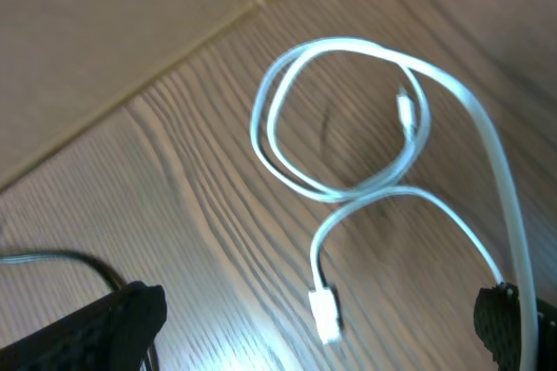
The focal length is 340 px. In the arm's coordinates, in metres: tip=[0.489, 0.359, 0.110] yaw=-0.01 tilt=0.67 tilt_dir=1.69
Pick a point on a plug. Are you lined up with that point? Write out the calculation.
Plug: pixel (323, 298)
Spot straight below the gripper: (339, 277)
Gap right in the picture ≈ -0.010 m
Gap up in the picture ≈ -0.013 m
Picture right, in the arm's axes = (cos(yaw), sin(yaw)) = (cos(-0.01), sin(-0.01)) = (1.000, -0.010)
Picture up, in the arm's axes = (-sin(yaw), cos(yaw)) = (0.010, 1.000)
Move = gap right × picture right + gap up × picture up = -0.010 × (1.000, -0.010) + (-0.013) × (0.010, 1.000) = (-0.010, -0.013) m
Target = tip + move = (0.489, 0.359) + (-0.010, -0.013) = (0.479, 0.346) m
Length of the move = √((-0.010)² + (-0.013)²) = 0.016 m
Lined up (within 0.02 m)? 0.016 < 0.02, so yes
